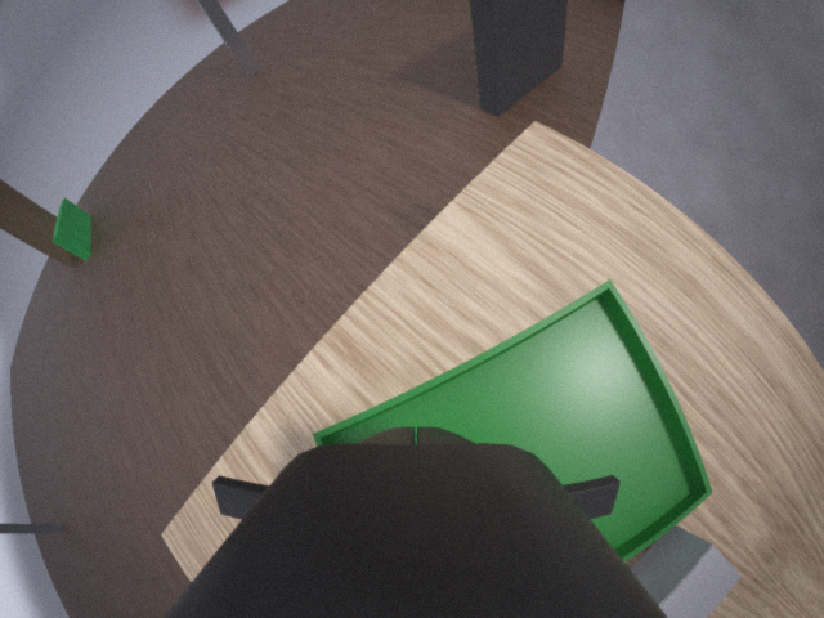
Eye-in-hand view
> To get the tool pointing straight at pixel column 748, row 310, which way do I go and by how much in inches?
right by 10.0 inches and up by 2.3 inches
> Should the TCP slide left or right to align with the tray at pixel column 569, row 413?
right
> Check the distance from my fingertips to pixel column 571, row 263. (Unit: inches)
roughly 5.7 inches
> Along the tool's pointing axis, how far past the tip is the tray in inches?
roughly 0.8 inches
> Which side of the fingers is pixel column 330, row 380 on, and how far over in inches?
left by 2.2 inches
